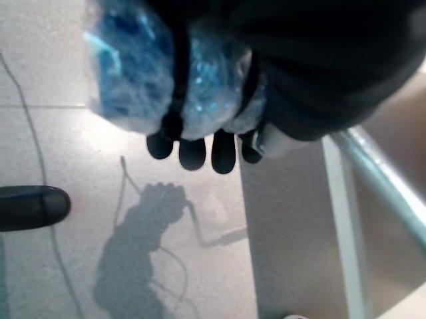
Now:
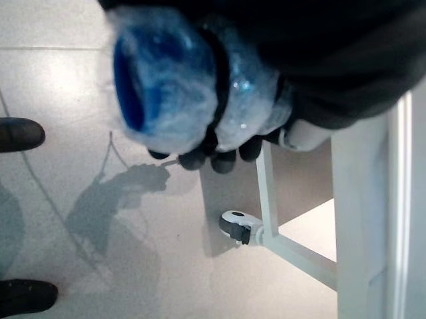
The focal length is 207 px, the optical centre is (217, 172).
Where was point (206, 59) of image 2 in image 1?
on the gripper
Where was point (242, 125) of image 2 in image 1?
moved
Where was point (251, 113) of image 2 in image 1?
moved
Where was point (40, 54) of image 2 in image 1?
[84, 113]
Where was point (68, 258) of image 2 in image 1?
out of view
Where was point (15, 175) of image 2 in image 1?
[26, 258]
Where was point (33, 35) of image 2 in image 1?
[79, 94]
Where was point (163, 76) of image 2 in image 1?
moved
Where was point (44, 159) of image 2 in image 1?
[64, 237]
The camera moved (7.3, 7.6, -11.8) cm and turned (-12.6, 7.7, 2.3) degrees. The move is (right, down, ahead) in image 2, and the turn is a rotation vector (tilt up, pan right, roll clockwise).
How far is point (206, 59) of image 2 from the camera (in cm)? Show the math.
Match in image 1: it moves with the camera, so can't triangulate
Depth ≈ 7.1 cm
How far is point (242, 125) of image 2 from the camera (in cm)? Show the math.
Match in image 1: it moved, so can't triangulate
Depth ≈ 8.8 cm
